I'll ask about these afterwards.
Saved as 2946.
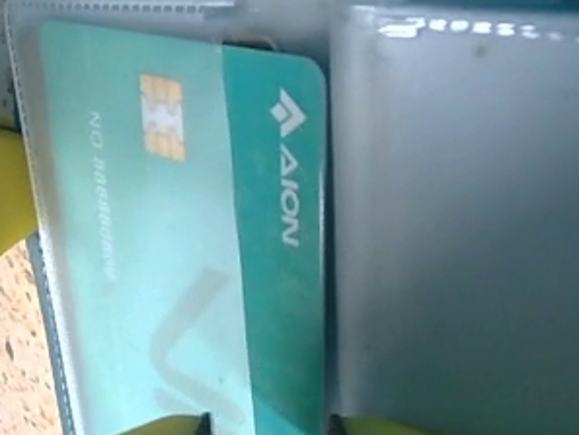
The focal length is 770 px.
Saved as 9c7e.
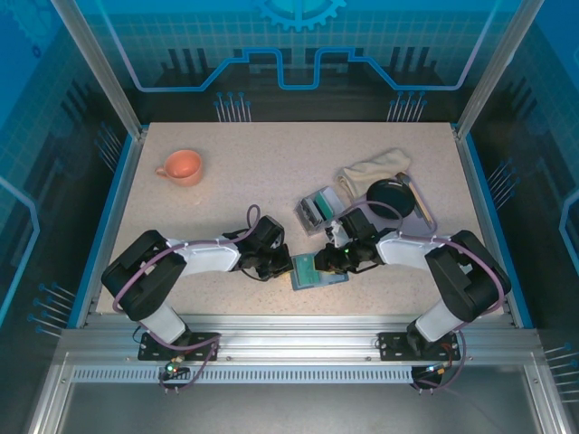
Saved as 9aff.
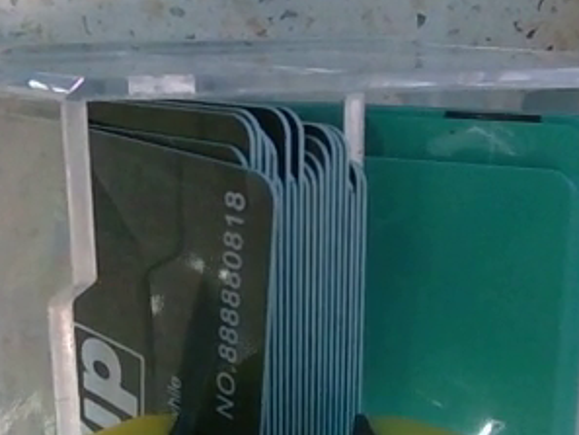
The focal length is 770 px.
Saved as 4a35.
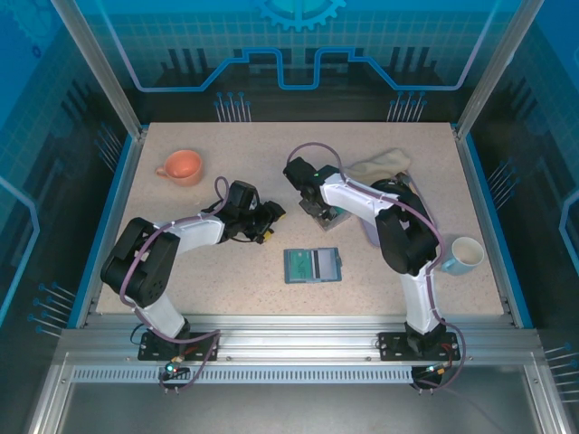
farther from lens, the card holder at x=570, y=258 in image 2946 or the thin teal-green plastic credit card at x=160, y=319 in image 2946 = thin teal-green plastic credit card
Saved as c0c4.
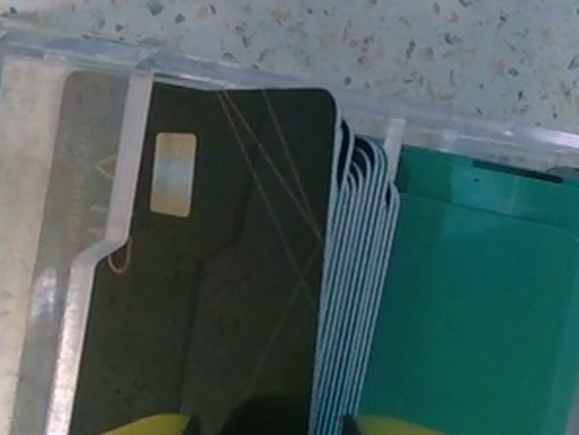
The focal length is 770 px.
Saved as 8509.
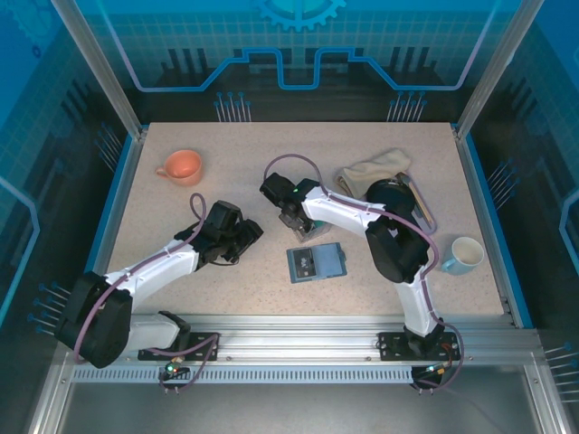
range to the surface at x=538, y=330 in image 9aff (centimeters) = 9.4
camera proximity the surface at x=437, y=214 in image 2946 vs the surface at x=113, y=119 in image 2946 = surface at x=437, y=214 in image 2946
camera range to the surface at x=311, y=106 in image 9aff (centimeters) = 8.6
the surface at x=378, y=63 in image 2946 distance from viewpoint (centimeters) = 7.6
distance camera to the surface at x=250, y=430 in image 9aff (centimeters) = 8.3
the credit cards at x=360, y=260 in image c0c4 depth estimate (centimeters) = 9.2
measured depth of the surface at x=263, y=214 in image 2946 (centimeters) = 9.3
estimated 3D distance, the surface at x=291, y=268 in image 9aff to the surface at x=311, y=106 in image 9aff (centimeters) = 1.9
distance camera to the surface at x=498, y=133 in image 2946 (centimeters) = 7.0
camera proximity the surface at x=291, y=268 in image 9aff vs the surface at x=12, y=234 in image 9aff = surface at x=291, y=268 in image 9aff
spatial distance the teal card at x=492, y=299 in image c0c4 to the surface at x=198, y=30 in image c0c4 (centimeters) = 7.3
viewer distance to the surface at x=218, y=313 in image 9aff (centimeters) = 8.2
